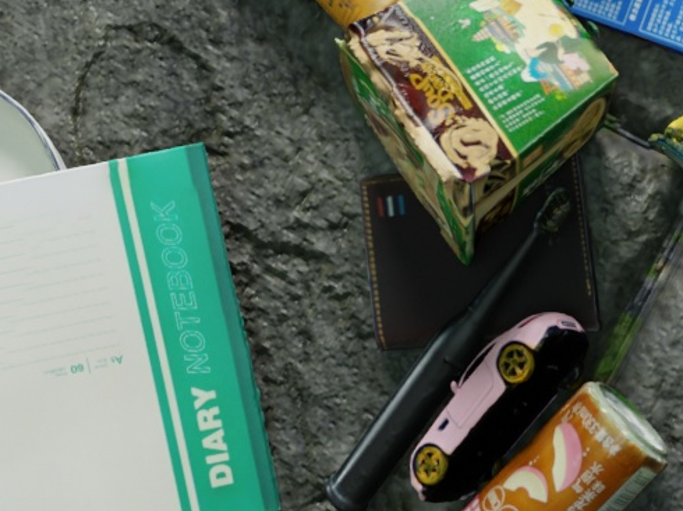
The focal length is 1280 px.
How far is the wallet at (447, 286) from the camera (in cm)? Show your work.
Edge pixels: (368, 263), (591, 241)
True size ≈ 12.0 cm
Apparent size = √((591 - 368)² + (263 - 241)²) = 224 px
Depth = focal length × true size / apparent size = 1280 × 12.0 / 224 = 68.6 cm
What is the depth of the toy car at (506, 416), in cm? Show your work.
Edge pixels: (572, 317), (418, 495)
True size ≈ 12.1 cm
Apparent size = √((572 - 418)² + (495 - 317)²) = 235 px
Depth = focal length × true size / apparent size = 1280 × 12.1 / 235 = 65.9 cm
